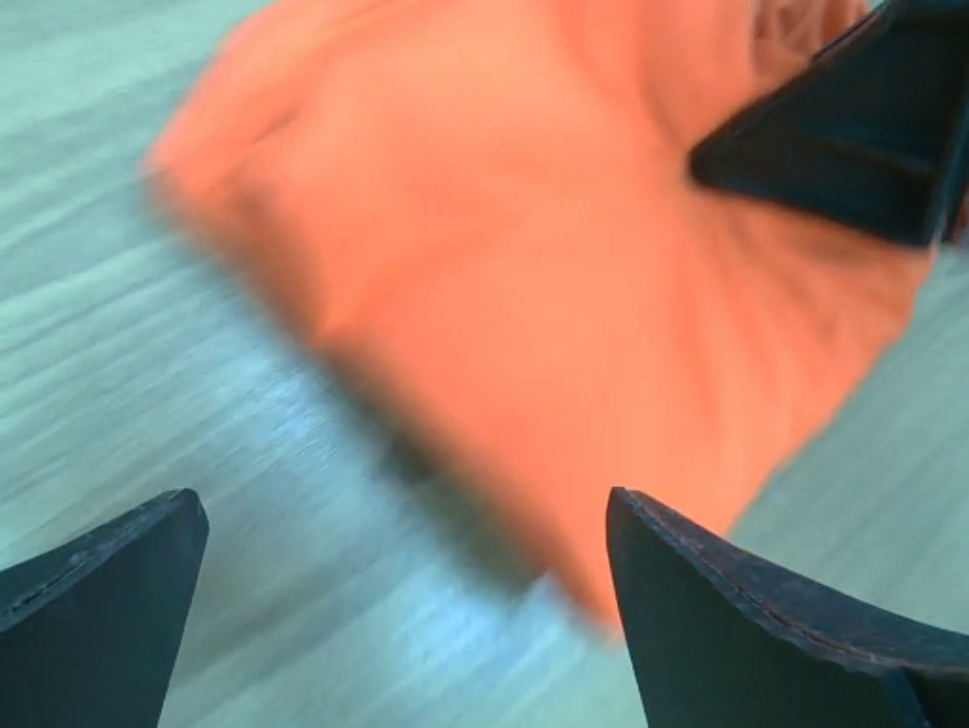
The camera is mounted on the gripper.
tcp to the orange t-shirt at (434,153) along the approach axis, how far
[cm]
11.8
